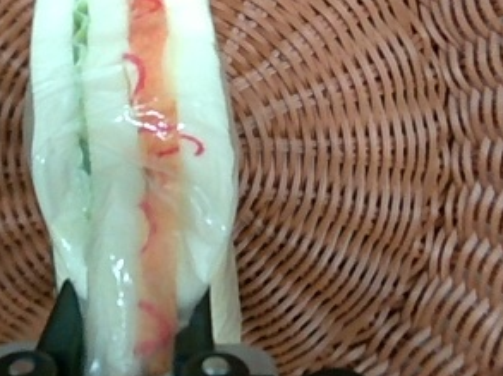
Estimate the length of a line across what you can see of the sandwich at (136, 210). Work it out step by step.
True span: about 4.5 cm
Opposite edges: (47, 226), (235, 194)
Apparent span = sqrt((235 - 47)^2 + (226 - 194)^2) = 191 px
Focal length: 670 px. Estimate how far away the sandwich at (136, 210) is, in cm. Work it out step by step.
Depth = focal length * true span / apparent span = 670 * 4.5 / 191 = 15.8 cm
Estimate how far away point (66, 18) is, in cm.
17.2
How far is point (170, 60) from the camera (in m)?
0.164
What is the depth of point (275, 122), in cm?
25.0
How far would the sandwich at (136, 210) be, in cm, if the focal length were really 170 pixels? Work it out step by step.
Depth = focal length * true span / apparent span = 170 * 4.5 / 191 = 4.0 cm
